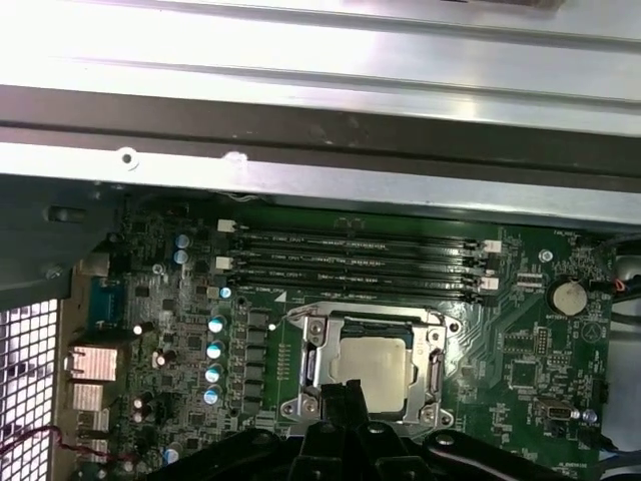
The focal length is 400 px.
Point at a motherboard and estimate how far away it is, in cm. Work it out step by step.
Pixel: (234, 306)
Opposite edges: (85, 337), (607, 336)
Size in the image = √((607 − 85)² + (337 − 336)²) = 522 px
Real size ≈ 30.1 cm
Depth = focal length × real size / size in the image = 400 × 30.1 / 522 = 23.1 cm
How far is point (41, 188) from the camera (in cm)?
13.2
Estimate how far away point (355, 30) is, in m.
0.255
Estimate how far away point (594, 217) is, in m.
0.085
